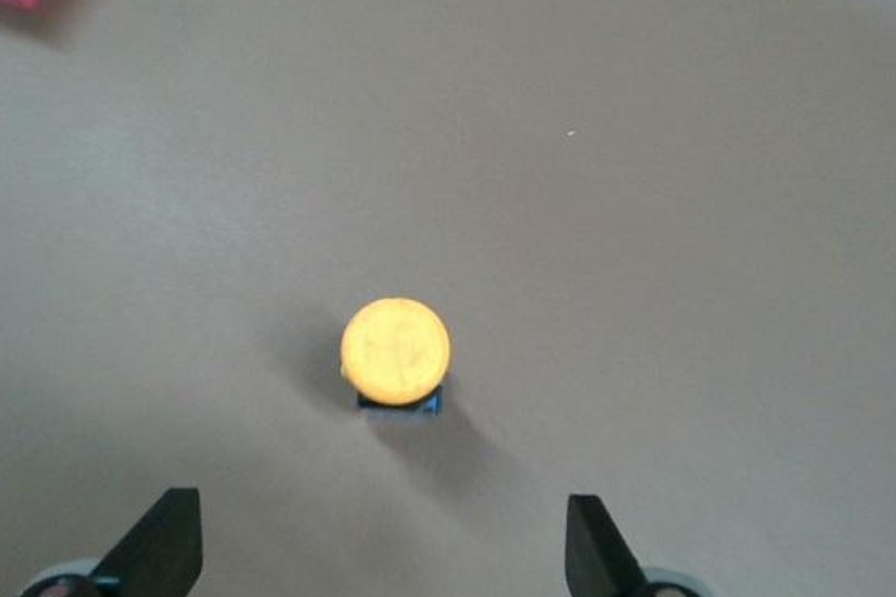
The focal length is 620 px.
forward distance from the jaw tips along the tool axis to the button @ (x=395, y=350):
2.1 in
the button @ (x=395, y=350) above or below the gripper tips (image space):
above
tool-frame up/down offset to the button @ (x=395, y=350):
up: 1.5 in
